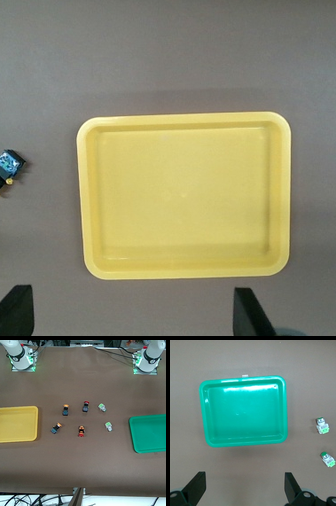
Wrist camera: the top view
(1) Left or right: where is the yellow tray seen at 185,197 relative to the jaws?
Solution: right
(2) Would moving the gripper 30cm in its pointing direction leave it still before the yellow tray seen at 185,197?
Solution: yes
